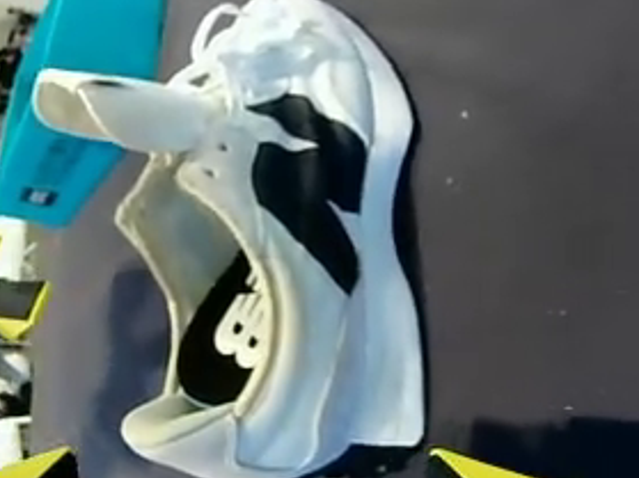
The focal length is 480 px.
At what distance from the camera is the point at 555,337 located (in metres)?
0.174

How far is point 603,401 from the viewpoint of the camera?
153 millimetres

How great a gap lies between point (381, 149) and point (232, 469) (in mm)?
161

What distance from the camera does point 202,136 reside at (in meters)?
0.189

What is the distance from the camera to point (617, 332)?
0.155 meters

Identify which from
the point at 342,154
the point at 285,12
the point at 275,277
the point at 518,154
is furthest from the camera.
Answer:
the point at 285,12

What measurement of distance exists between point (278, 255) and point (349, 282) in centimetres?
3.8

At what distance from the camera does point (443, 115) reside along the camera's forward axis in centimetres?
23.3

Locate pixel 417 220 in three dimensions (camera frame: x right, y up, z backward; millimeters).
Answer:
(49, 9, -235)

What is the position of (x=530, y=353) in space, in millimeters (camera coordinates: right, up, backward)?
(87, -44, -180)

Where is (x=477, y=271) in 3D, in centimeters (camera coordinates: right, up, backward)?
(7.0, -1.3, -20.6)

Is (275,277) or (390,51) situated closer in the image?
(275,277)

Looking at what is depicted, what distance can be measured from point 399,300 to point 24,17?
302.12 inches

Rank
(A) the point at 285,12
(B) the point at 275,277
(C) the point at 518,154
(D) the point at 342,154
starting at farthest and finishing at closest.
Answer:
(A) the point at 285,12, (D) the point at 342,154, (C) the point at 518,154, (B) the point at 275,277

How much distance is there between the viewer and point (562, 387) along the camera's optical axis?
0.167m

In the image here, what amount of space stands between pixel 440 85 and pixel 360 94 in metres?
0.043

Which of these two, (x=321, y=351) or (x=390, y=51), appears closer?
(x=321, y=351)

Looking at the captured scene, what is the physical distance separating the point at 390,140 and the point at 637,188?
0.399 ft

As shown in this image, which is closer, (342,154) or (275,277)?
(275,277)

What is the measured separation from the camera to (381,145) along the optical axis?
0.768ft

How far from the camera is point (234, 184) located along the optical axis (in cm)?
18.3

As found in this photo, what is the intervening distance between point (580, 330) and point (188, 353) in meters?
0.168

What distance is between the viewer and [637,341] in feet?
0.487
